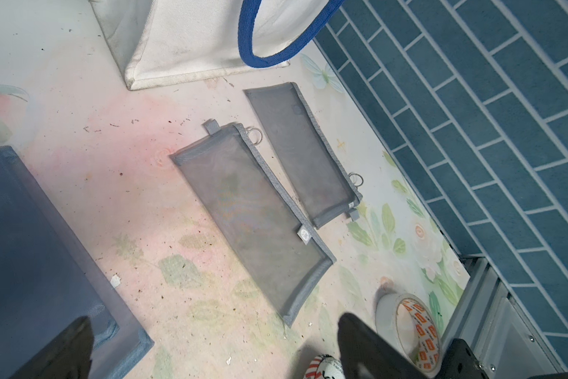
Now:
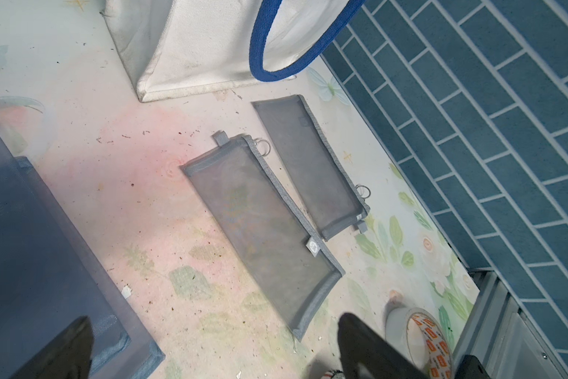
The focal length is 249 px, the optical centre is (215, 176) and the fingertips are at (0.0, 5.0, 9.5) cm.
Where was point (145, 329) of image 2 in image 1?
[134, 317]
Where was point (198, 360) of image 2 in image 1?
[188, 346]
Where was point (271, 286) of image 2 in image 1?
[262, 274]
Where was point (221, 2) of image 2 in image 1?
out of view
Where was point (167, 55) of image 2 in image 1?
[155, 40]
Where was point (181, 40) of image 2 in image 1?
[169, 24]
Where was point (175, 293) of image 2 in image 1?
[165, 281]
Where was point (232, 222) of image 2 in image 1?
[223, 211]
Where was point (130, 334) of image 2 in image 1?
[118, 322]
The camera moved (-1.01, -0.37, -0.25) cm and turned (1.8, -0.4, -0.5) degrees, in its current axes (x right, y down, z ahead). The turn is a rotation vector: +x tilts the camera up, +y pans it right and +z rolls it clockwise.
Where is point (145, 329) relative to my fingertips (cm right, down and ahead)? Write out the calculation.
Match in image 1: (134, 317)
Lens distortion: small
With the camera's turn undone = (134, 317) rotated by (-1.8, 0.4, 0.5) degrees = (133, 326)
Parallax in x = 133 - 145 = -12 px
Pixels from centre = 133 - 215 = -82 px
Depth = (focal length * move right - pixels from centre * move ahead) / parallax = (249 * (-1.01) - (-82) * (-0.25)) / (-12) = (-251.49 - 20.5) / (-12) = -271.99 / (-12) = 22.7 cm
Right of the camera ≈ -6.3 cm
Down from the camera ≈ 13.0 cm
Offset = (right, down, depth) - fingertips = (-6.3, 13.0, 22.7) - (0.0, 5.0, 9.5) = (-6.3, 8.0, 13.2) cm
Between the fingers? no
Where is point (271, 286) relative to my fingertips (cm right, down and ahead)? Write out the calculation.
Match in image 1: (262, 274)
Lens distortion: small
With the camera's turn undone = (262, 274) rotated by (-1.8, 0.4, 0.5) degrees = (264, 284)
Parallax in x = 264 - 271 = -7 px, too small to triangulate
Depth by eye ≈ 30.3 cm
Right of the camera ≈ 6.8 cm
Down from the camera ≈ 12.6 cm
Offset = (right, down, depth) - fingertips = (6.8, 12.6, 30.3) - (0.0, 5.0, 9.5) = (6.8, 7.6, 20.8) cm
Between the fingers? no
